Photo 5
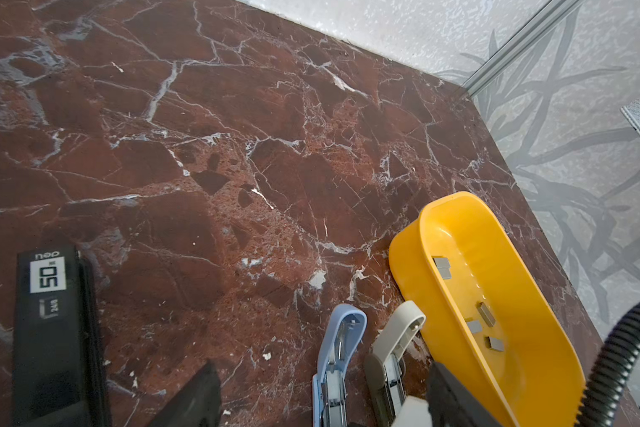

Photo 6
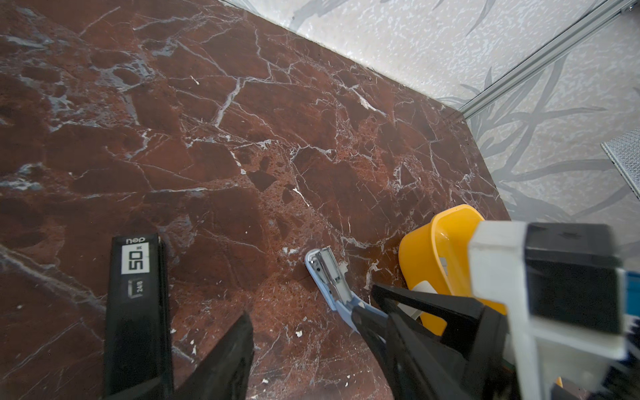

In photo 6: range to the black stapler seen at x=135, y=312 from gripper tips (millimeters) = 107
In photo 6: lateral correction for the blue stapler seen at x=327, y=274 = right
